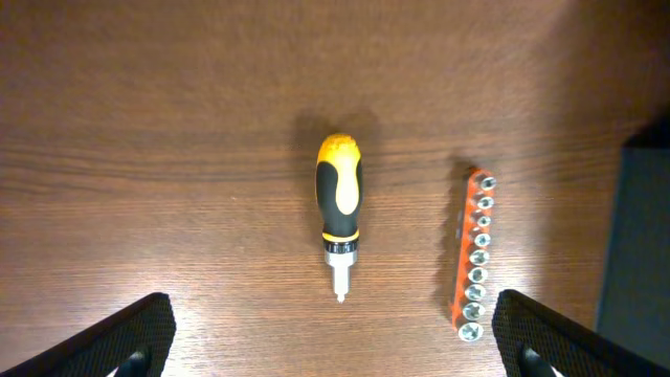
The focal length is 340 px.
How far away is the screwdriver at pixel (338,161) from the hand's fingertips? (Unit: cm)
~11.9 cm
